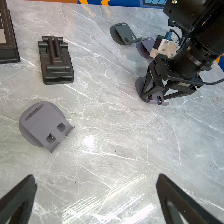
Query: How far apart sideways are the gripper tips and the black stand located at (56,59), and in what direction (millimeters)? Roughly is fine.
Result: left 87
Query: Is it a move to the right to line the TCP up with the grey stand located at (144,46)? Reply YES or NO.
Result: YES
Query: Relative to the TCP, is the dark stand located at (123,33) off to the right? Reply YES or NO.
Result: YES
